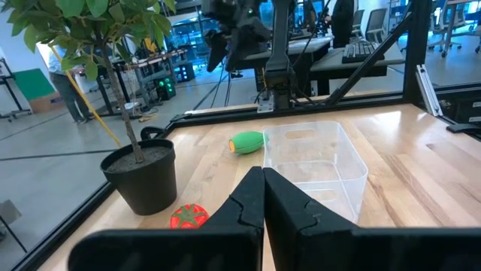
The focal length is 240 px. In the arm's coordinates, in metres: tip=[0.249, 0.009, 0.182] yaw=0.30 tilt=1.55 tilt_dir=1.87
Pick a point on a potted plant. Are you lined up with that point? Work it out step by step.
Potted plant: pixel (77, 25)
Spot straight below the gripper: below the image
Offset right in the image ≈ -0.214 m
Offset up in the image ≈ 0.257 m
Image right, in the arm's axes = (cos(yaw), sin(yaw)) = (cos(0.30), sin(0.30)) = (0.955, 0.296)
Image up, in the arm's axes = (-sin(yaw), cos(yaw)) = (-0.296, 0.955)
Move = offset right × image right + offset up × image up = -0.214 × (0.955, 0.296) + 0.257 × (-0.296, 0.955) = (-0.280, 0.182) m
New position = tip + move = (0.249, 0.009) + (-0.280, 0.182) = (-0.031, 0.191) m
Distance to move = √((-0.280)² + 0.182²) = 0.334 m
Lined up (within 0.02 m)? 0.334 ≥ 0.02, so no
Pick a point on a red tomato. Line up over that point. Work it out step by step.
Red tomato: pixel (189, 217)
Spot straight below the gripper: below the image
Offset right in the image ≈ -0.105 m
Offset up in the image ≈ 0.172 m
Image right, in the arm's axes = (cos(yaw), sin(yaw)) = (cos(0.30), sin(0.30)) = (0.955, 0.296)
Image up, in the arm's axes = (-sin(yaw), cos(yaw)) = (-0.296, 0.955)
Move = offset right × image right + offset up × image up = -0.105 × (0.955, 0.296) + 0.172 × (-0.296, 0.955) = (-0.151, 0.133) m
New position = tip + move = (0.249, 0.009) + (-0.151, 0.133) = (0.098, 0.142) m
Distance to move = √((-0.151)² + 0.133²) = 0.201 m
Lined up before the move (within 0.02 m)? 0.201 ≥ 0.02, so no
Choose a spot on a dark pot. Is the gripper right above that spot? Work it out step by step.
Dark pot: pixel (146, 187)
Spot straight below the gripper: below the image
Offset right in the image ≈ -0.182 m
Offset up in the image ≈ 0.232 m
Image right, in the arm's axes = (cos(yaw), sin(yaw)) = (cos(0.30), sin(0.30)) = (0.955, 0.296)
Image up, in the arm's axes = (-sin(yaw), cos(yaw)) = (-0.296, 0.955)
Move = offset right × image right + offset up × image up = -0.182 × (0.955, 0.296) + 0.232 × (-0.296, 0.955) = (-0.242, 0.168) m
New position = tip + move = (0.249, 0.009) + (-0.242, 0.168) = (0.007, 0.177) m
Distance to move = √((-0.242)² + 0.168²) = 0.295 m
Lined up (within 0.02 m)? 0.295 ≥ 0.02, so no
